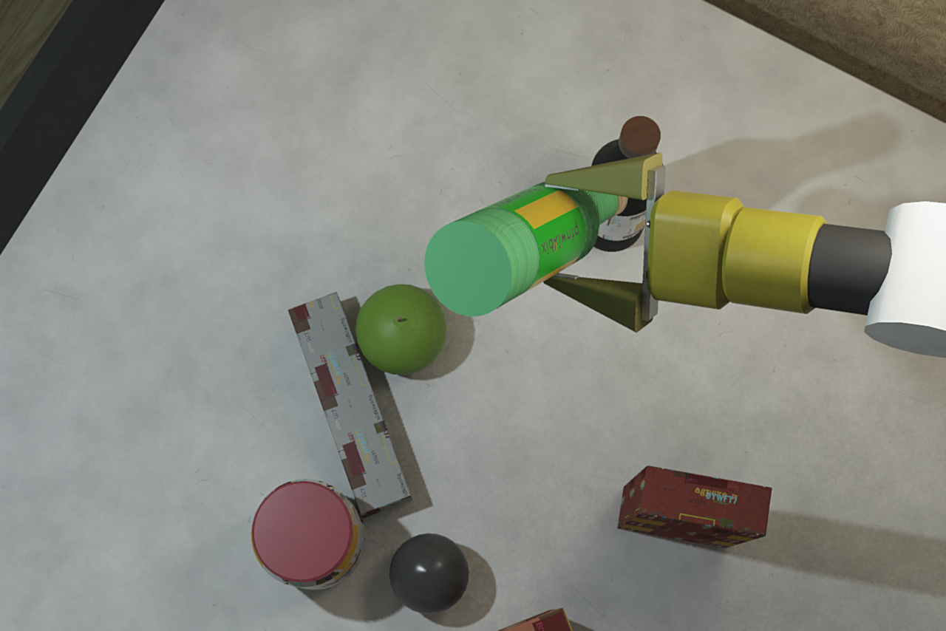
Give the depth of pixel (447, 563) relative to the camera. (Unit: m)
1.17

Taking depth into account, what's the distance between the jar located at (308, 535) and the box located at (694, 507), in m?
0.30

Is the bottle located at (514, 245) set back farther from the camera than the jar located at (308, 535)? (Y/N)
N

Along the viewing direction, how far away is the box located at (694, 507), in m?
1.07

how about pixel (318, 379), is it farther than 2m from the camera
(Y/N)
N

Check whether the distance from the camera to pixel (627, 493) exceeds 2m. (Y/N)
N

